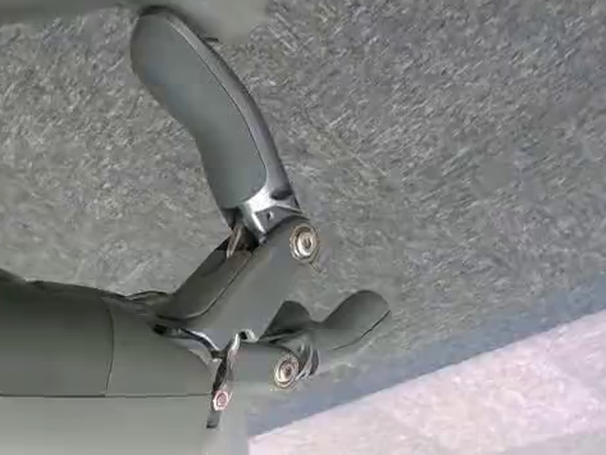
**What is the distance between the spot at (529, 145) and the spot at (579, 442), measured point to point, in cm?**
roughly 106.2 centimetres

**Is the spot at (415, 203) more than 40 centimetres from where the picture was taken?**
yes

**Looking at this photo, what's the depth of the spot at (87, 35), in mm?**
roughly 760 millimetres

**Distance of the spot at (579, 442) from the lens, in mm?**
roughly 1515 millimetres

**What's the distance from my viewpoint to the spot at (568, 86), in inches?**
roughly 29.2 inches

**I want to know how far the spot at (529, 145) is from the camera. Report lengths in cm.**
roughly 81.9 centimetres

